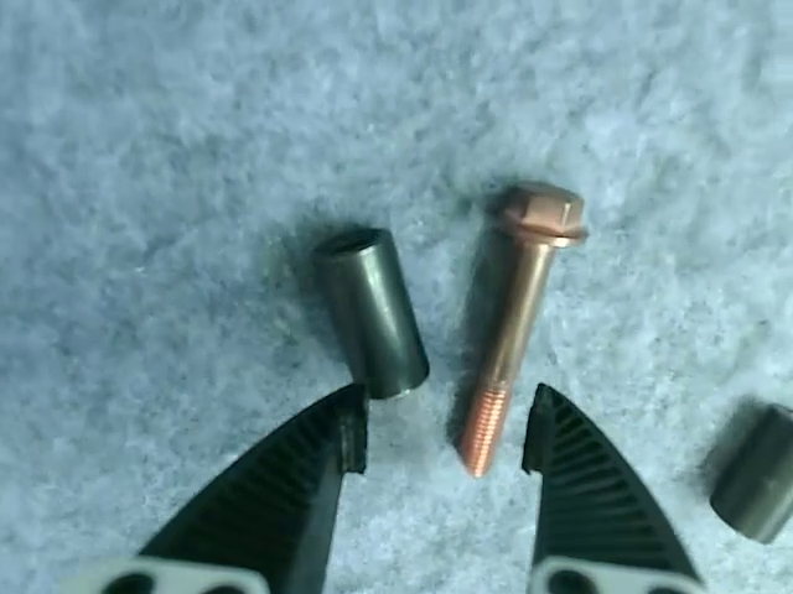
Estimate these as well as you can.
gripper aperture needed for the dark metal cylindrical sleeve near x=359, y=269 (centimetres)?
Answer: 1.7 cm
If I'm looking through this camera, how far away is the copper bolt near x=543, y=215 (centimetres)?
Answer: 11.3 cm
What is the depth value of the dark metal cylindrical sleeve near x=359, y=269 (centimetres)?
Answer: 11.2 cm
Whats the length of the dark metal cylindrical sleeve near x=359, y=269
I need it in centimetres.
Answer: 3.7 cm
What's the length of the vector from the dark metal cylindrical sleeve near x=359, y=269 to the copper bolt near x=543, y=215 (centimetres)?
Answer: 3.9 cm
